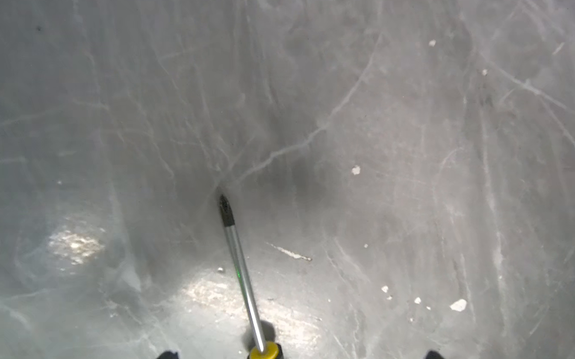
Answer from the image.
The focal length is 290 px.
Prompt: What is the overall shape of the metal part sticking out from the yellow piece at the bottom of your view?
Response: Long, thin and straight

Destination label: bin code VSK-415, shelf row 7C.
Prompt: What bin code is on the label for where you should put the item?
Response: VSK-415

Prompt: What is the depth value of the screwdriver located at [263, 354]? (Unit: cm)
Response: roughly 13.4 cm

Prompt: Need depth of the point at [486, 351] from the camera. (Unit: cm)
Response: roughly 18.4 cm

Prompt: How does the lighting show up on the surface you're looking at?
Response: Bright, glare-like reflections appear on the lower left part of the surface.

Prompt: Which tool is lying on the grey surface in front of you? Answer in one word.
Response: Screwdriver

